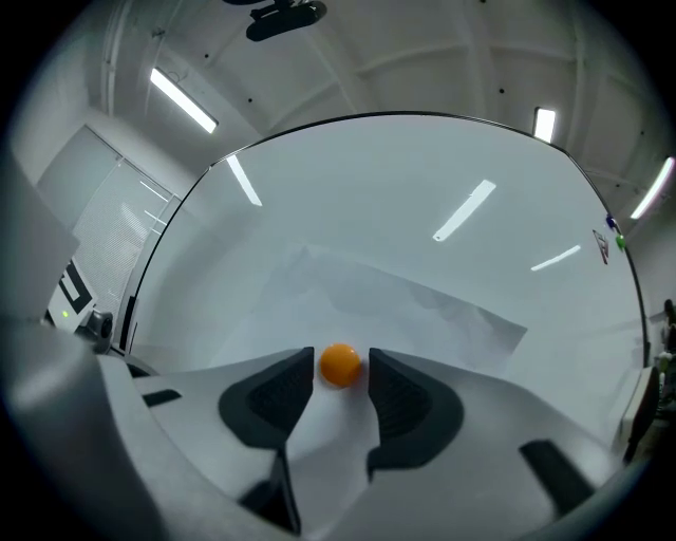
Prompt: Depth of the whiteboard near (400,190) from the viewer (centimeters)? Leave out the unit.
Response: 16.7

Prompt: The orange magnet near (340,362) — depth (centimeters)? Leave out the unit.
Response: 10.5

Prompt: Is the spot at pixel (361,241) more remote from the camera than the spot at pixel (399,352)? (yes/no)
Response: yes

